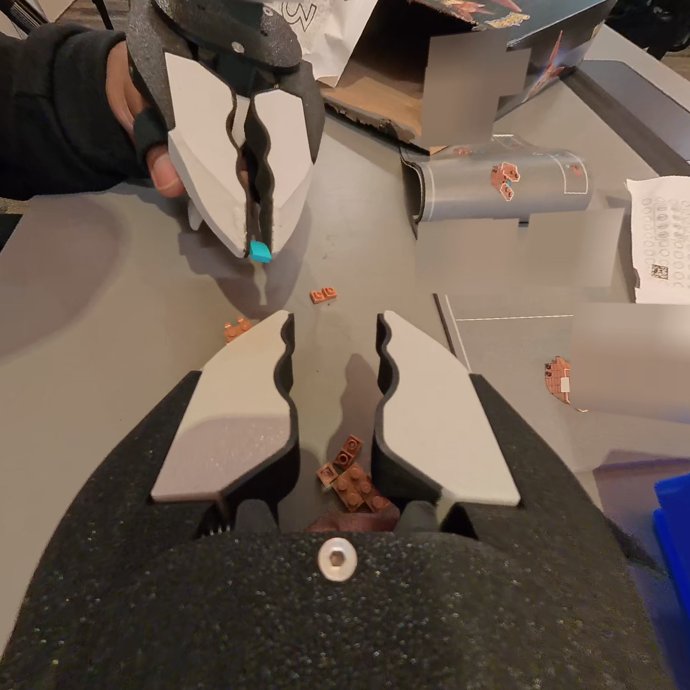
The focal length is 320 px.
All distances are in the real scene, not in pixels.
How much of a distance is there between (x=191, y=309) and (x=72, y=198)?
15.8 centimetres

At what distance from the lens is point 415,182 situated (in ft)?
0.953

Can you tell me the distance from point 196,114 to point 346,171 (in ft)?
0.591

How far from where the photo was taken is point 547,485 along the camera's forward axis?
0.220ft

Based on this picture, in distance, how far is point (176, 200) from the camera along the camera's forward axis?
10.03 inches

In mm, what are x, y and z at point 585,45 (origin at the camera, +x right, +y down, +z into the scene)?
(296, -371, 397)

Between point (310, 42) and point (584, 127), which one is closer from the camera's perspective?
point (310, 42)

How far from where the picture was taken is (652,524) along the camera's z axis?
16.2 cm

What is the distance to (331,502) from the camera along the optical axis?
0.508 feet

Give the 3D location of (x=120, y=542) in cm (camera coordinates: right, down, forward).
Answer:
(-3.8, 3.3, 5.4)

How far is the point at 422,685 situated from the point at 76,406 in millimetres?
198

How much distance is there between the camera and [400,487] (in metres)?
0.072

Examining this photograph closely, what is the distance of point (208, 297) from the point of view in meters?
0.209

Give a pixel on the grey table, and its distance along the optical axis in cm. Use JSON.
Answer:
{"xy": [78, 328], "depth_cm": 19.0}

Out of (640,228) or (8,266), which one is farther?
(640,228)

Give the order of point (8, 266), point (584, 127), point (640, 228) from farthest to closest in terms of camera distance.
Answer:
1. point (584, 127)
2. point (640, 228)
3. point (8, 266)

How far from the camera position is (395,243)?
0.813 ft

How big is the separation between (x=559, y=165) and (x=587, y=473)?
215 mm
